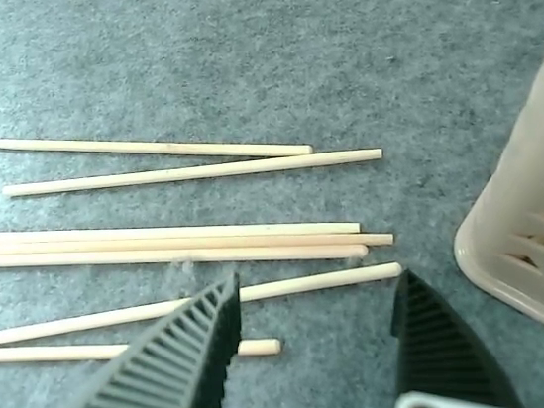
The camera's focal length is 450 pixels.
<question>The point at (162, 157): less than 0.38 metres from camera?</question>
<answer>Yes</answer>
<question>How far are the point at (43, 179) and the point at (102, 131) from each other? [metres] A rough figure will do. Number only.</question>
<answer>0.04</answer>
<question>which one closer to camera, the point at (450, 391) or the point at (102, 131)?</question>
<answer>point at (450, 391)</answer>
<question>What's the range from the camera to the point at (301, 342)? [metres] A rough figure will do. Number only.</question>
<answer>0.16</answer>
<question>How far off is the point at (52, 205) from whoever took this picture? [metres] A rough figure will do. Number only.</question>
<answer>0.21</answer>
